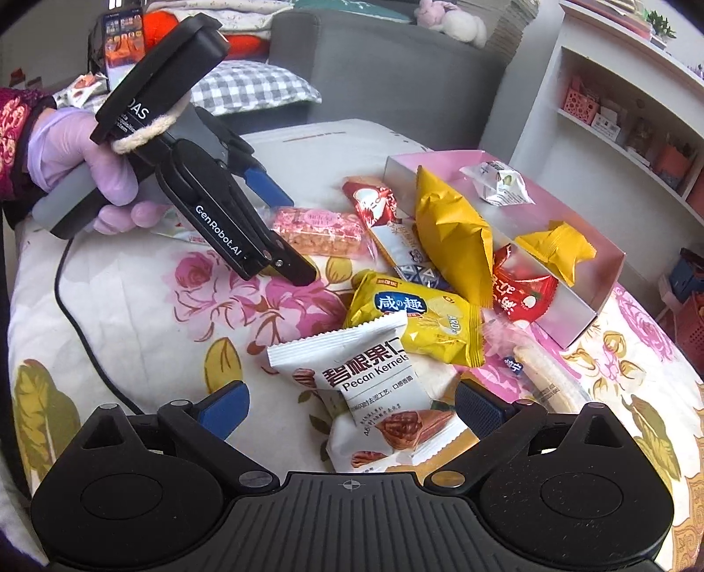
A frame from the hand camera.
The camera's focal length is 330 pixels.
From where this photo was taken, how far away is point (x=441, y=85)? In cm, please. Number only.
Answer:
72.6
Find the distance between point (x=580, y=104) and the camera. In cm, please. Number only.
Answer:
68.3
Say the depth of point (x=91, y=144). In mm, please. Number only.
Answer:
127
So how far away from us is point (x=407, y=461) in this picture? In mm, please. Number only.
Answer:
131
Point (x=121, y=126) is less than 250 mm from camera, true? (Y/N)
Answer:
Y
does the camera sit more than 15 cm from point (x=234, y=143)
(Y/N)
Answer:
Y
